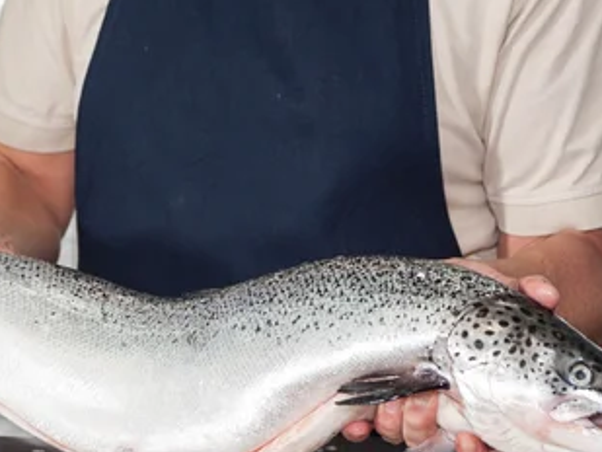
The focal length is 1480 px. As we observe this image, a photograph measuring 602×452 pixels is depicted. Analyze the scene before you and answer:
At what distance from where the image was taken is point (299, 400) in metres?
1.39

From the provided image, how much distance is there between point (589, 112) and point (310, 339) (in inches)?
23.6

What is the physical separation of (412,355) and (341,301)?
0.30ft

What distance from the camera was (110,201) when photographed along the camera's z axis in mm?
1893

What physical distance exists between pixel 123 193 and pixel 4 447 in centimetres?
36

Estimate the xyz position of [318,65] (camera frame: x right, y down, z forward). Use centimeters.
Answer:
(2, -20, 180)

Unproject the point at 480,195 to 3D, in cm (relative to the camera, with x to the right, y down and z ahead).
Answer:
(23, -4, 189)

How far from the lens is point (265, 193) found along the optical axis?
1804mm

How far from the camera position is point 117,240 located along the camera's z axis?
1.90 meters

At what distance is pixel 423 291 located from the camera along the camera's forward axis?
136 cm

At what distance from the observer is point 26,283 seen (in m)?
1.52

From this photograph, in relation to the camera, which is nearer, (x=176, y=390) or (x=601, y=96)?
(x=176, y=390)

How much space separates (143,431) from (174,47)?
23.6 inches

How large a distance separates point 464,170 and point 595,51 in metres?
0.21

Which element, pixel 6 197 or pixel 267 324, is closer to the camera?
pixel 267 324

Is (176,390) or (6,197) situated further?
(6,197)

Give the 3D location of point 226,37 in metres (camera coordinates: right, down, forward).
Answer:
(-0.09, -0.23, 1.84)

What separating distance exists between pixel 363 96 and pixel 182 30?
0.25 meters

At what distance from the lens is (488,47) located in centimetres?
181

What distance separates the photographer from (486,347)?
1.30 m

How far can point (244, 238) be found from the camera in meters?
1.82
